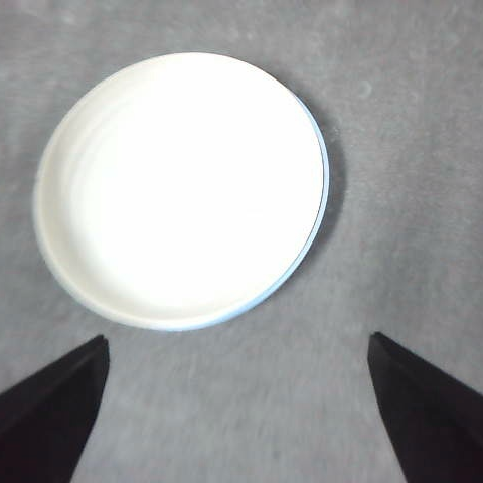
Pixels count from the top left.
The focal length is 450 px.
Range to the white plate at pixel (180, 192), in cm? That's 34.5 cm.
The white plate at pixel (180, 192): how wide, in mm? Around 211 mm, I'd say.
